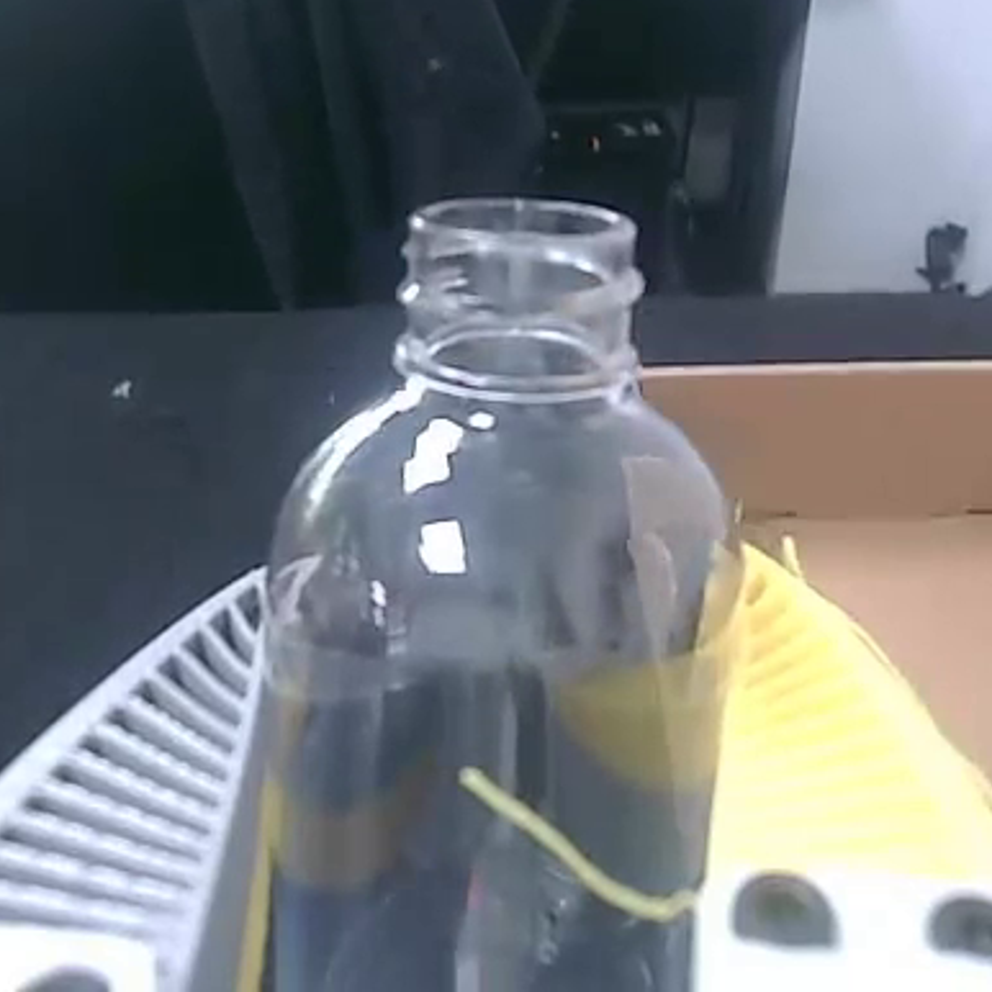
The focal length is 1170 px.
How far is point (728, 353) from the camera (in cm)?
58.1
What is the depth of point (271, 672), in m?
0.101
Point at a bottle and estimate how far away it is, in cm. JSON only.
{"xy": [504, 569], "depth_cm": 9.0}
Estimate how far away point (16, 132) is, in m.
0.741
